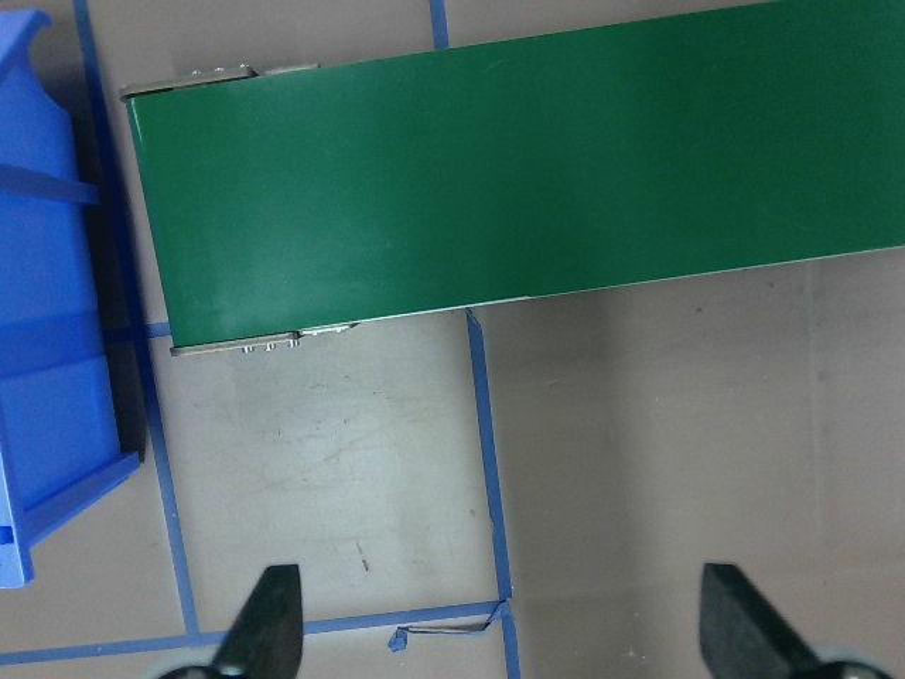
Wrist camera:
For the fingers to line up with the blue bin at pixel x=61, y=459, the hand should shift twenty-six centimetres left.
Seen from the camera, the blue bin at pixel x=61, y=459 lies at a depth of forty centimetres.
